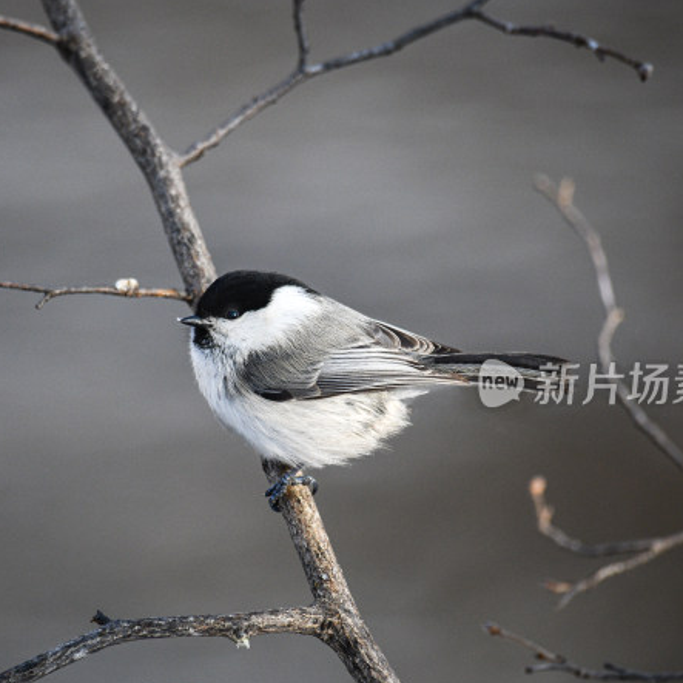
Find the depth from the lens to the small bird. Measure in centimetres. ~45.6 cm
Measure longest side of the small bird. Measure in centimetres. ~11.3 cm
